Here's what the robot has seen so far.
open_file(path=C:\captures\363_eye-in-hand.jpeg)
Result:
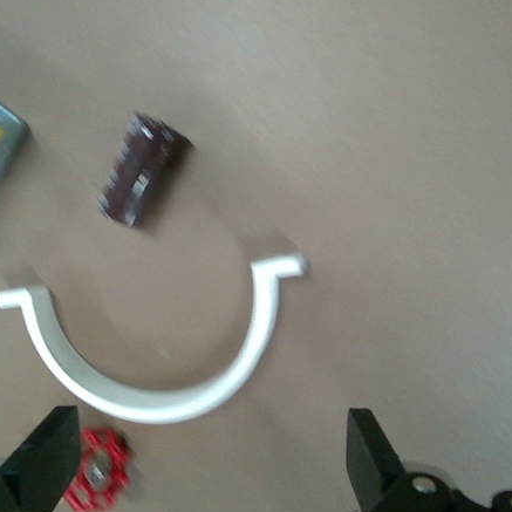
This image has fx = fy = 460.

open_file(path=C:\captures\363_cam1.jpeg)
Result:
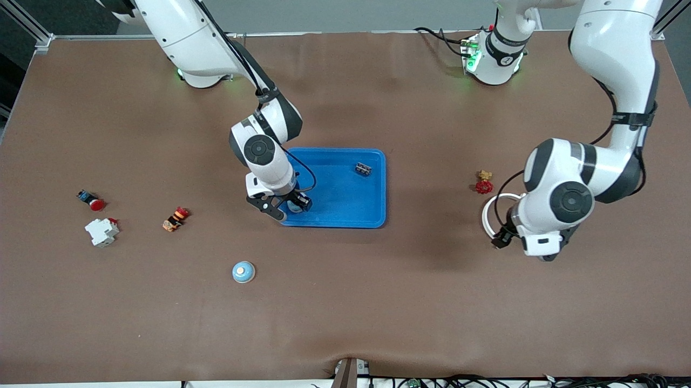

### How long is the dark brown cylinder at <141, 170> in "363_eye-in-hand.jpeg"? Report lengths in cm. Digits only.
6.2

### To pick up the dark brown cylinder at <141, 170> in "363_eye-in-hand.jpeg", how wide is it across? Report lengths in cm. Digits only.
2.7

